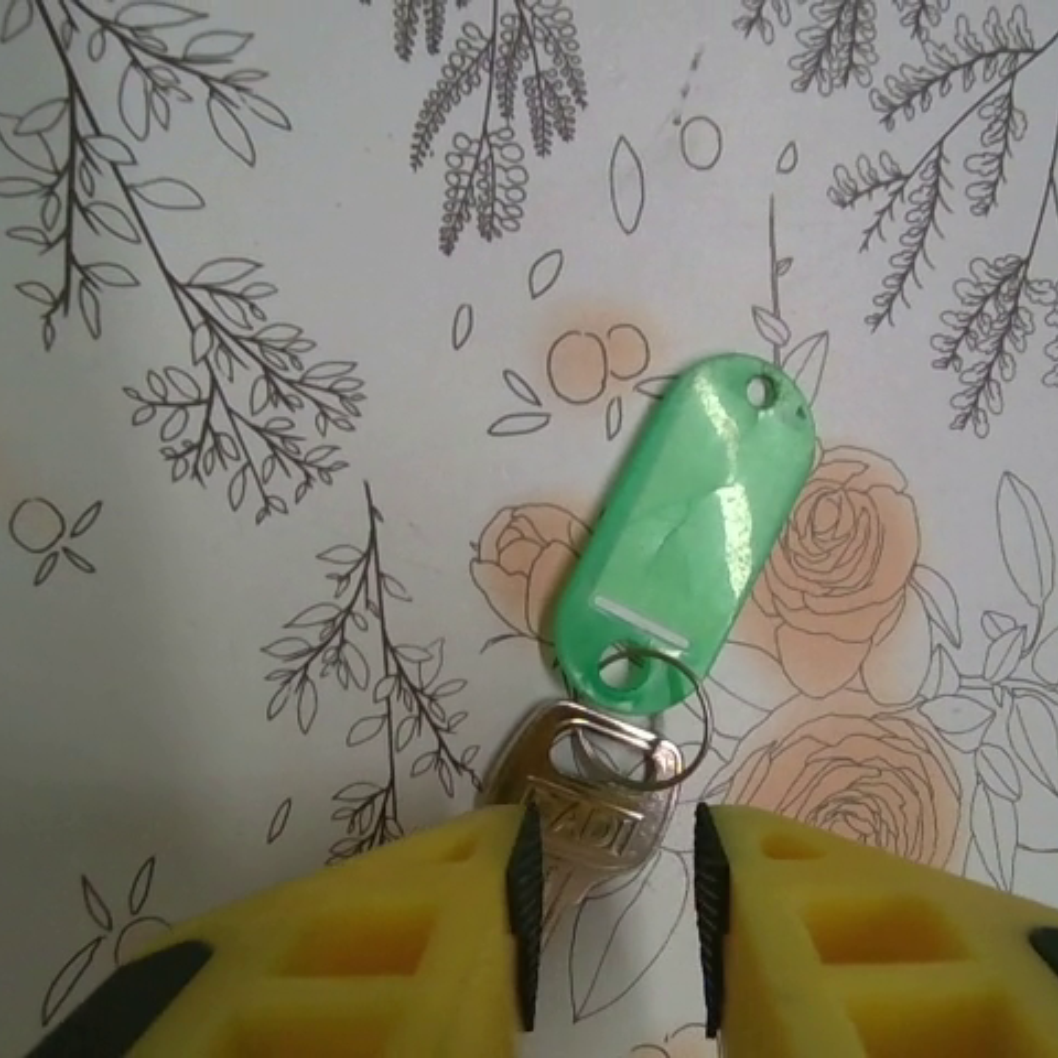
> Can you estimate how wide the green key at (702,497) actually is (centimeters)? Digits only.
2.2
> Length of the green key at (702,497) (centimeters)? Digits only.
4.9
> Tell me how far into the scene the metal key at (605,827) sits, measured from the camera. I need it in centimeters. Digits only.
11.3
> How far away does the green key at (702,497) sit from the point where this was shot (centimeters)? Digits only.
10.9
